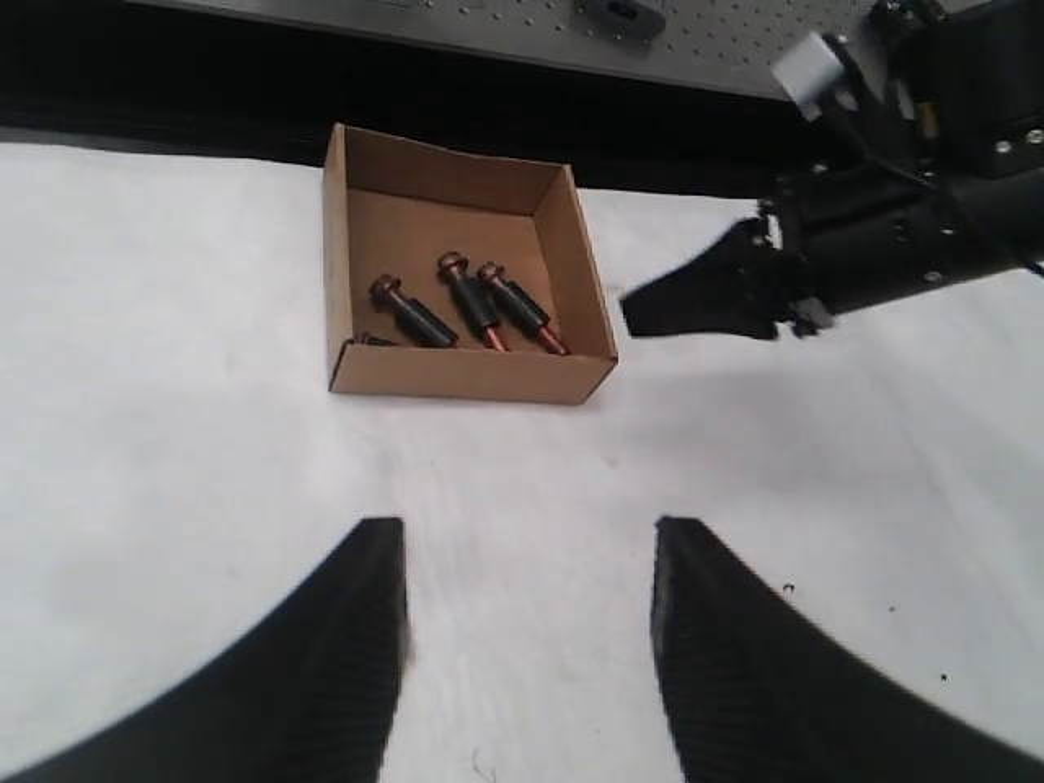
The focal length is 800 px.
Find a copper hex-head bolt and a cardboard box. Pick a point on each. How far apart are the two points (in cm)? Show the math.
Copper hex-head bolt: pixel (513, 300), depth ≈ 48.8 cm
Cardboard box: pixel (403, 203), depth ≈ 52.1 cm
Gap in the image plane ≈ 9.7 cm
Depth gap = 52.1 - 48.8 = 3.3 cm
Total distance = √(gap in the image plane² + depth gap²) = √(9.7² + 3.3²) = 10.2 cm
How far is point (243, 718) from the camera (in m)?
0.07
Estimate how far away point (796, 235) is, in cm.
34.9
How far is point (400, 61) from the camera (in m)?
0.53
